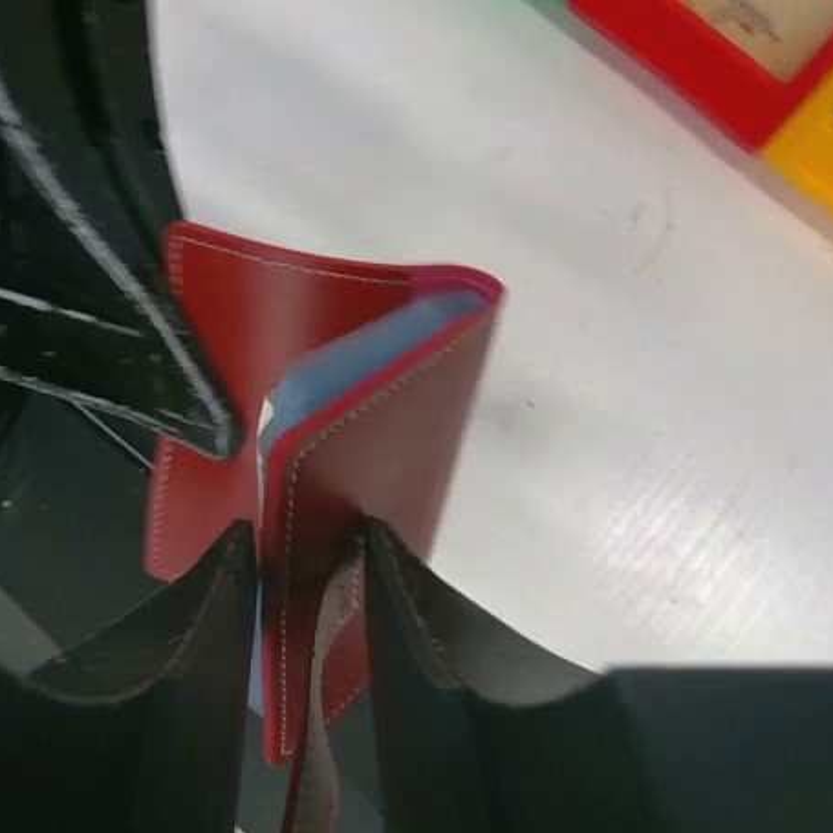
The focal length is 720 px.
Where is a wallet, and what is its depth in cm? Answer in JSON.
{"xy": [354, 361], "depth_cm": 13.4}
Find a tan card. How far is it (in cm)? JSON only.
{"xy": [780, 35], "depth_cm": 33.4}
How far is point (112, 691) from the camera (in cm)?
6.4
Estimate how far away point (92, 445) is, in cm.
45.9
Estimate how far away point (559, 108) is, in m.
0.37
